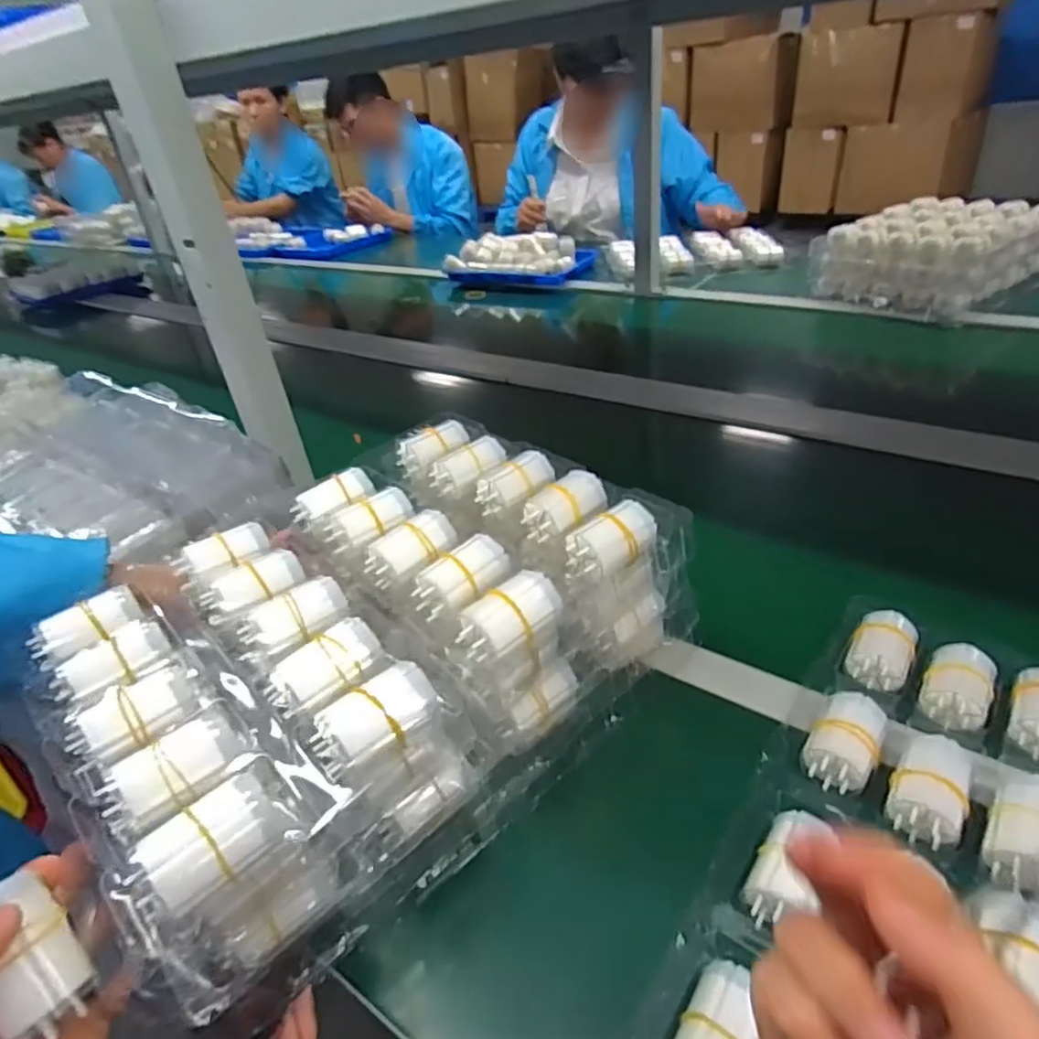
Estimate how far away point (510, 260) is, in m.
1.443
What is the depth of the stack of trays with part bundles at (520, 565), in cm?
51.6
